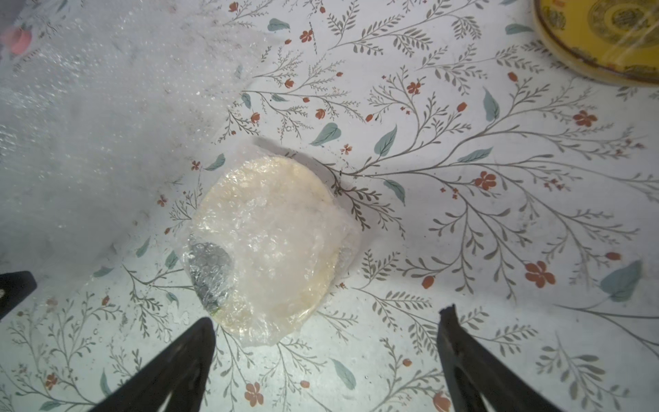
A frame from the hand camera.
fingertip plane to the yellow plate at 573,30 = 17cm
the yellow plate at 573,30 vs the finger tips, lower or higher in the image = higher
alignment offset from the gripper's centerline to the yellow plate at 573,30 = 21cm to the right; 12cm up
